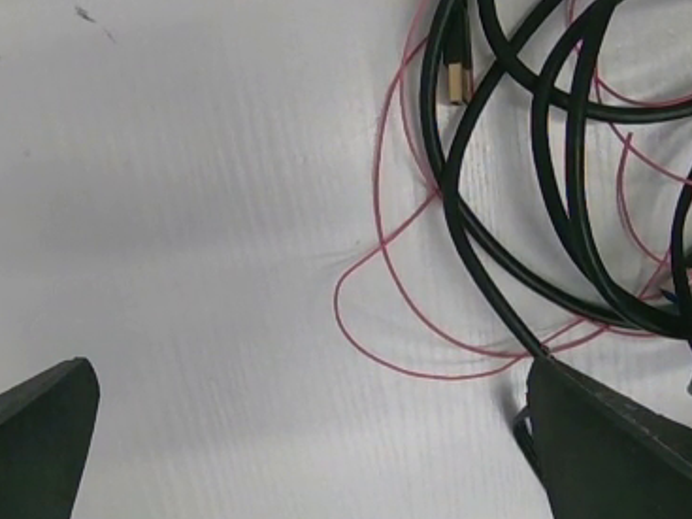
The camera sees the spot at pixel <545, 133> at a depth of 9.8 in.
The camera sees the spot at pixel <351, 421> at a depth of 10.8 in.
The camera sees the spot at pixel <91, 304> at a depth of 10.2 in.
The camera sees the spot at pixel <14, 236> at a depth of 10.0 in.
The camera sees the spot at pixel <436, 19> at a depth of 9.6 in.
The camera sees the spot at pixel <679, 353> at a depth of 11.0 in.
